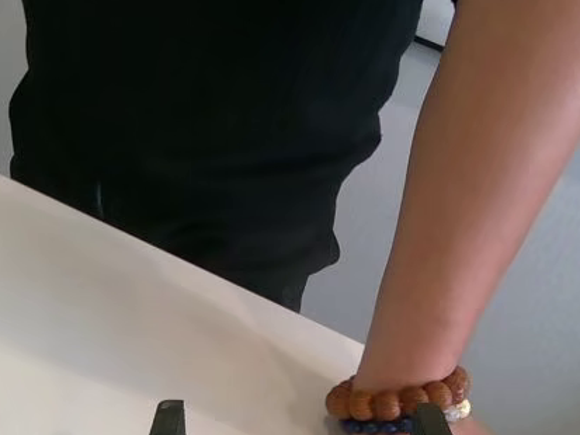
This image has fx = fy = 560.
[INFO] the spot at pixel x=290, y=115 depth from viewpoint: 0.43 m
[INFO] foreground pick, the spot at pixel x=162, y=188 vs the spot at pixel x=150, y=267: the spot at pixel x=150, y=267
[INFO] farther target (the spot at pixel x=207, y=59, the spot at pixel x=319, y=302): the spot at pixel x=319, y=302
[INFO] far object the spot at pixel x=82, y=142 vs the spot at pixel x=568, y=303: the spot at pixel x=568, y=303
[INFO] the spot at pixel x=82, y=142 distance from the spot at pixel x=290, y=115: 0.20 m
